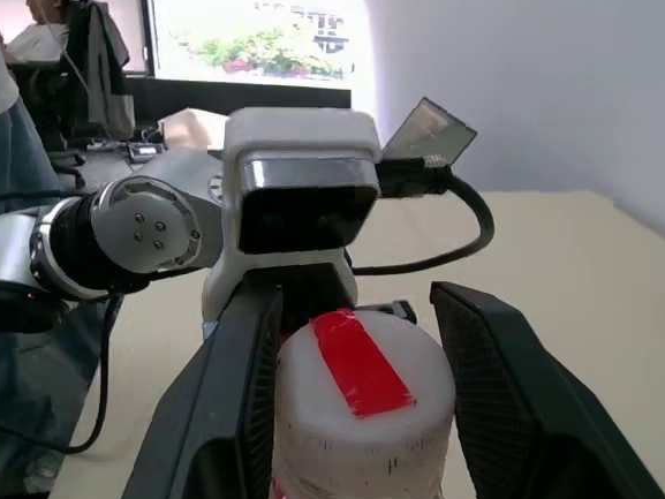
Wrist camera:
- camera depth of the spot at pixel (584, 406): 6.5 cm
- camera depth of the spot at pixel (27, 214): 26.7 cm
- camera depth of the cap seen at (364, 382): 8.0 cm
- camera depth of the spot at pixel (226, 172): 11.9 cm
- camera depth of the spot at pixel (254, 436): 6.1 cm
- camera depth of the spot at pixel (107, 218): 23.7 cm
